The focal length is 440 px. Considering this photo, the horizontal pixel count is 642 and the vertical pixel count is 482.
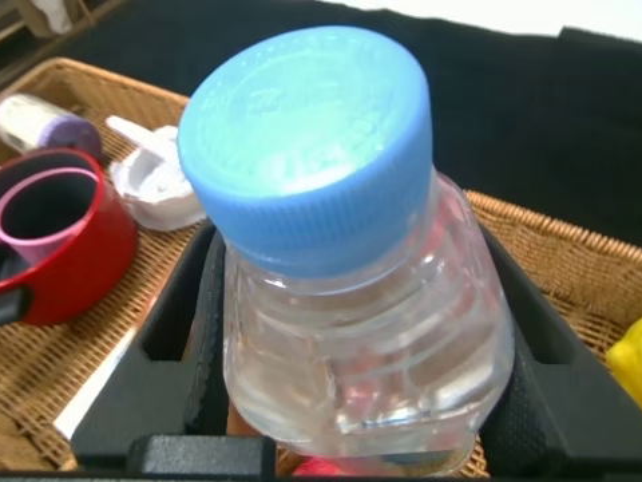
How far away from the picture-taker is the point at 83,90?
506 mm

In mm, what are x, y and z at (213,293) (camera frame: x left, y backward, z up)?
(25, -100, -12)

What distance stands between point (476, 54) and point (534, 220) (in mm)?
297

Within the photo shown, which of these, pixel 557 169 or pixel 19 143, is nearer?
pixel 557 169

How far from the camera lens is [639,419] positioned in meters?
0.078

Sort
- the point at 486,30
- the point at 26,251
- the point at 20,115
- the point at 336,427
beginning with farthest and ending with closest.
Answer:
1. the point at 486,30
2. the point at 20,115
3. the point at 26,251
4. the point at 336,427

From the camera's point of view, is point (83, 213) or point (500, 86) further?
point (500, 86)

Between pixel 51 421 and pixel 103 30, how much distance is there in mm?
614

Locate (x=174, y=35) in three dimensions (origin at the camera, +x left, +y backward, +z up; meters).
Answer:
(0.214, -0.629, 0.300)

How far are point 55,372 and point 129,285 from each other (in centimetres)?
8.6

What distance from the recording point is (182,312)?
100 mm

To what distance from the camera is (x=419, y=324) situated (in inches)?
3.29

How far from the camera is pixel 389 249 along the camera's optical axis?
79 mm

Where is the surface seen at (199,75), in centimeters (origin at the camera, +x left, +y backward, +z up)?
(15.5, -55.2, 21.1)

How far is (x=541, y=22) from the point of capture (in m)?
0.511

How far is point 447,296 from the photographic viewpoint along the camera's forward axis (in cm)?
8.6

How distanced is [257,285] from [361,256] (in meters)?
0.024

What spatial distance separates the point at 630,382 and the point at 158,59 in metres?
0.624

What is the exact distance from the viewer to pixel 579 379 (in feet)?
0.277

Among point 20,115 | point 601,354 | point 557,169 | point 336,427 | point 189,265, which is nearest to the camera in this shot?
point 336,427

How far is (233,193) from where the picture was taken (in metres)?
0.069

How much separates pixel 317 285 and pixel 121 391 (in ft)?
0.137

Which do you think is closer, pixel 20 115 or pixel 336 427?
pixel 336 427
